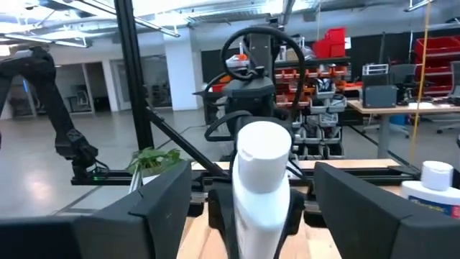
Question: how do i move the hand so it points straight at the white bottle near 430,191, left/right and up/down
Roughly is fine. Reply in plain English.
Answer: The end effector points straight at the white bottle near 430,191 after shifting 24 cm right and 11 cm down.

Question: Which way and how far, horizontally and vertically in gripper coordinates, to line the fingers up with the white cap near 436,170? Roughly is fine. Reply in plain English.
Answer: The in-plane displacement from the gripper axis to the white cap near 436,170 amounts to 24 cm right and 9 cm down.

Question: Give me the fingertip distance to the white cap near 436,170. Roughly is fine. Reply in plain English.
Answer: From the end effector fingertips to the white cap near 436,170 it is 30 cm.

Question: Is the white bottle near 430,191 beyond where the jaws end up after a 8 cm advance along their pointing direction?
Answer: yes

